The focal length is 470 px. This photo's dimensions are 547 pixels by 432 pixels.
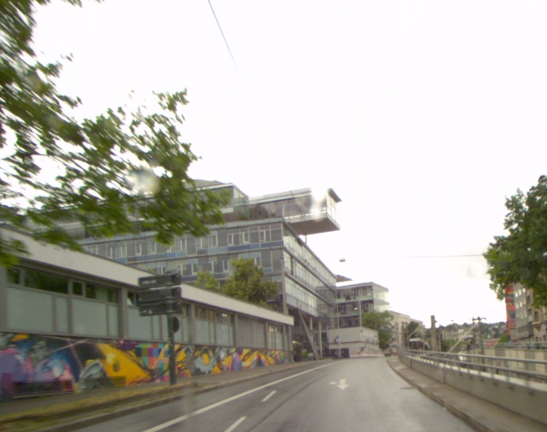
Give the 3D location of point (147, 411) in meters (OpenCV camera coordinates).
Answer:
(-3.41, 5.22, 12.44)

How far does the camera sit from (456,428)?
305 inches

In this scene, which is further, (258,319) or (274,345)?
(274,345)

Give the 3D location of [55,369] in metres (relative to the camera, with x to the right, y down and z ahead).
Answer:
(-7.97, 5.68, 17.79)

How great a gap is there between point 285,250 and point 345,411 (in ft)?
173

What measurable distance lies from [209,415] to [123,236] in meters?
4.66

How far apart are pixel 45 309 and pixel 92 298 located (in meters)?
4.65

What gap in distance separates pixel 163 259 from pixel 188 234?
59060 mm

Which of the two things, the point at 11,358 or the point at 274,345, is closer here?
the point at 11,358

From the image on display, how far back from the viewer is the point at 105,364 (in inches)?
793

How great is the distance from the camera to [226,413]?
37.9 feet

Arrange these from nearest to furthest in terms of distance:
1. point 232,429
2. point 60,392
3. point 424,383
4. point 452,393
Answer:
point 232,429
point 452,393
point 424,383
point 60,392

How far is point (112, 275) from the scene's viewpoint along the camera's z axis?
21.8 metres

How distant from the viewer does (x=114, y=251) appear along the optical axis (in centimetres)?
7614

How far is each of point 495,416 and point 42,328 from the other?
53.2ft

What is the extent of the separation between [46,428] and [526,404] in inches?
373

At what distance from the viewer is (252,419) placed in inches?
403

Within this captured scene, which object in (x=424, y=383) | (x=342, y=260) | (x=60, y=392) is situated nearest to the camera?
(x=424, y=383)

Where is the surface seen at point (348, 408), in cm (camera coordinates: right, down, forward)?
(188, 480, 1107)

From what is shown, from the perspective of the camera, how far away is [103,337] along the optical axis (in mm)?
20925

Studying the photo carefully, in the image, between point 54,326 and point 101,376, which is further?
point 101,376

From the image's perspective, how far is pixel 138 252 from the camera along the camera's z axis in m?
69.9

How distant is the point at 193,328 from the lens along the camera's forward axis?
27967 mm
